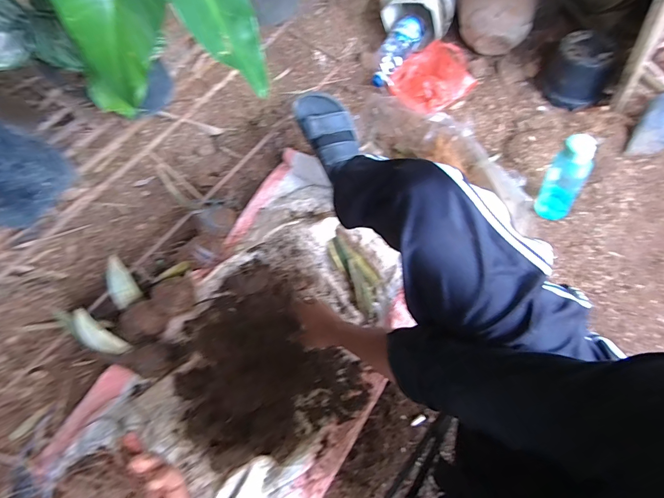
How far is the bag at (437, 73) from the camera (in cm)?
98.0
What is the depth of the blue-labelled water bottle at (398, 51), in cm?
100.0
